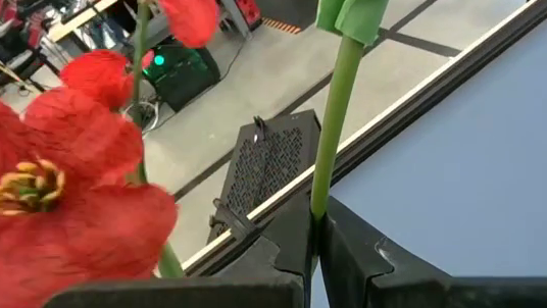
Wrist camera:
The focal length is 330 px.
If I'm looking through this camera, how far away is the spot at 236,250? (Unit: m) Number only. 0.380
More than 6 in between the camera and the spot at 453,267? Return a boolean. True
